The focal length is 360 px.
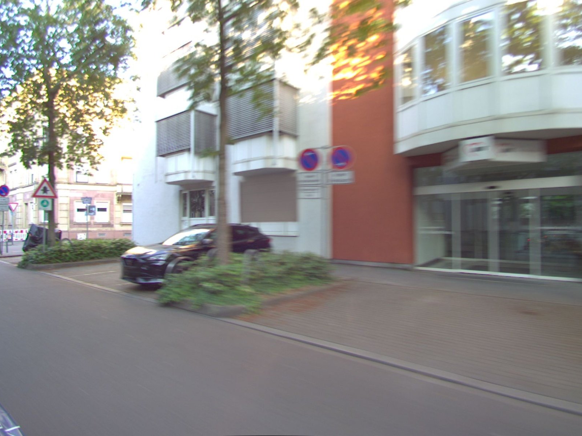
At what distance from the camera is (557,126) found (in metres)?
7.94

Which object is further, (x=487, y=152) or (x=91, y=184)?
(x=91, y=184)

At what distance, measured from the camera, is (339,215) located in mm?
12436

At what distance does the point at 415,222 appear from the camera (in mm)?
11170

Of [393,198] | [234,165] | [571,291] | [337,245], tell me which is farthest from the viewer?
[234,165]

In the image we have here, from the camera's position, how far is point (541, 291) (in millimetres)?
7533

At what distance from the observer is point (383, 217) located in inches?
451

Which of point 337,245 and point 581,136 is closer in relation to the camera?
point 581,136

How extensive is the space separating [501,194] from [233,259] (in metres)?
9.70

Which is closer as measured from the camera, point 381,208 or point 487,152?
point 487,152

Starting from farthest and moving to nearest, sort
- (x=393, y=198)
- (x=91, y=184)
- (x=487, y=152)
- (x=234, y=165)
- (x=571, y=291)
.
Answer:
1. (x=91, y=184)
2. (x=234, y=165)
3. (x=393, y=198)
4. (x=487, y=152)
5. (x=571, y=291)

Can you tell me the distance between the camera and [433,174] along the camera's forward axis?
505 inches

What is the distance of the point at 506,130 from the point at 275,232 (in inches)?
321

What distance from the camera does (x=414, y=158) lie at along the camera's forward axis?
1088 centimetres

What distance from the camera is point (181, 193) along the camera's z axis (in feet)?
58.4

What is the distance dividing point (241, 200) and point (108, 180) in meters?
24.0

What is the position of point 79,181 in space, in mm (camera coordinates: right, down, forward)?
(-19560, -3275, 32421)

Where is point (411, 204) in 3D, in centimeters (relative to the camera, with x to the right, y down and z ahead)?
(355, -40, 1094)

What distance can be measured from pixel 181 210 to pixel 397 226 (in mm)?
10929

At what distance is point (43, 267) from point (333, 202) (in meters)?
10.3

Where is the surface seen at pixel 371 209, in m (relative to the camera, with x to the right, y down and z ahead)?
(2.56, -0.27, 11.72)

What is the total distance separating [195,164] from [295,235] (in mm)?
5693

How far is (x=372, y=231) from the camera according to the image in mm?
11686
